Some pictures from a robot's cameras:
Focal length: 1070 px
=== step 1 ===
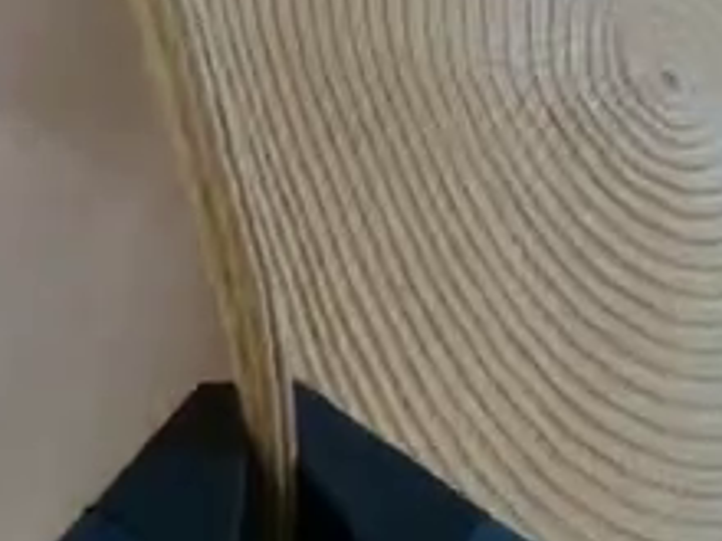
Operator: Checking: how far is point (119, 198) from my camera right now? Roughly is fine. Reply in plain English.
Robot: Point (119, 198) sits 23 centimeters from the camera.
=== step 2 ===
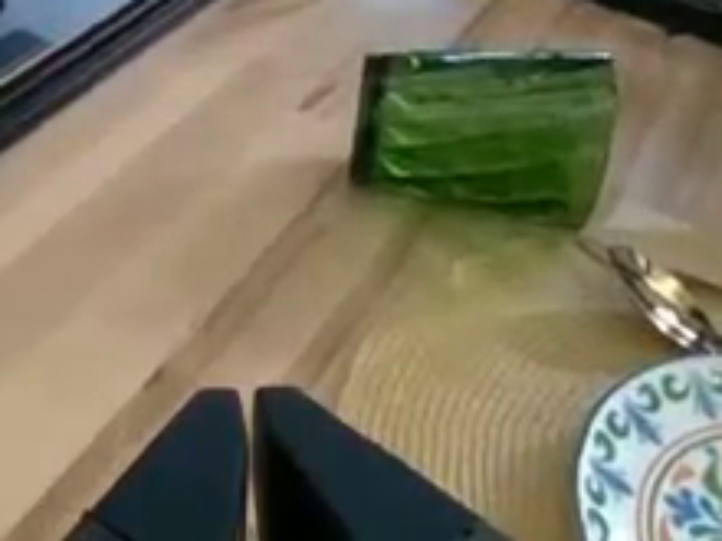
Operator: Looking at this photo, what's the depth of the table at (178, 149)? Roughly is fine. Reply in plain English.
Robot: From where the picture was taken, the table at (178, 149) is about 53 centimeters away.
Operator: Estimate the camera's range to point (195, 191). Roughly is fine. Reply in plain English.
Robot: The distance from the camera to point (195, 191) is 51 centimeters.
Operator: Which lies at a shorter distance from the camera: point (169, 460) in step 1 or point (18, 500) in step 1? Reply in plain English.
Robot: Of point (169, 460) in step 1 and point (18, 500) in step 1, the one in front from the camera's view is point (169, 460) in step 1.
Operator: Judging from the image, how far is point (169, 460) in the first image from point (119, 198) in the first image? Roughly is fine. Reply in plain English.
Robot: The estimated distance from point (119, 198) in the first image to point (169, 460) in the first image is 15 centimeters.
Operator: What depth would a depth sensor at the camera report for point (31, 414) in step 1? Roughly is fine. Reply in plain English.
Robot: Seen from the camera, point (31, 414) in step 1 lies at a depth of 22 centimeters.
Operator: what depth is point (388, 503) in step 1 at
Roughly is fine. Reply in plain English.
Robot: From the lens, point (388, 503) in step 1 is about 8 centimeters away.
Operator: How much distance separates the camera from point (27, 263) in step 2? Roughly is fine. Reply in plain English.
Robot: Point (27, 263) in step 2 sits 44 centimeters from the camera.
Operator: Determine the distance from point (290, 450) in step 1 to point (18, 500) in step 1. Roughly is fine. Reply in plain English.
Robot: As the crow flies, point (290, 450) in step 1 to point (18, 500) in step 1 is 15 centimeters.
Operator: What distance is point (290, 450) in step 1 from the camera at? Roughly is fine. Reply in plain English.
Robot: The image puts point (290, 450) in step 1 at a depth of 9 centimeters.
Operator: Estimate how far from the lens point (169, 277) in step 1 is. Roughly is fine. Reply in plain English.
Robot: Relative to the camera, point (169, 277) in step 1 sits at a depth of 23 centimeters.
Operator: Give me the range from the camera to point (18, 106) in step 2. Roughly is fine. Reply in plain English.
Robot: From the look of it, point (18, 106) in step 2 is 52 centimeters from the camera.
